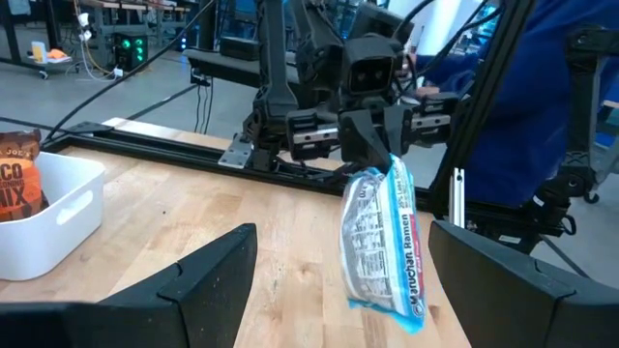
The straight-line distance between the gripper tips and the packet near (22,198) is 42.9 cm.
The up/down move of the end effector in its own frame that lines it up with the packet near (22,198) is 9.1 cm down.
